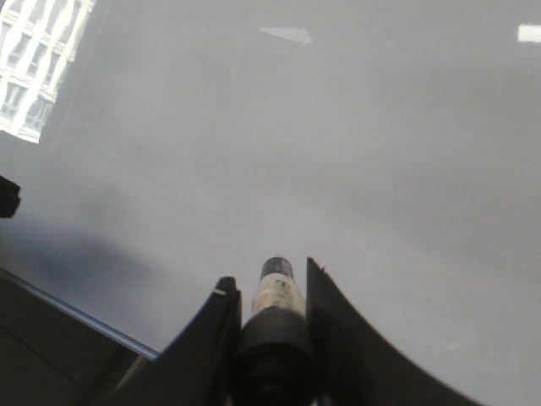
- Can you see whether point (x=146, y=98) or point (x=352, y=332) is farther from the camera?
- Point (x=146, y=98) is further.
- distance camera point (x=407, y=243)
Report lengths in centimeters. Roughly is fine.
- It's about 31 cm away.
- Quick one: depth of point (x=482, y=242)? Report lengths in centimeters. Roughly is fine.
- Roughly 29 cm.
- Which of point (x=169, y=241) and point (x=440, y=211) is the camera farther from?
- My answer is point (x=169, y=241).
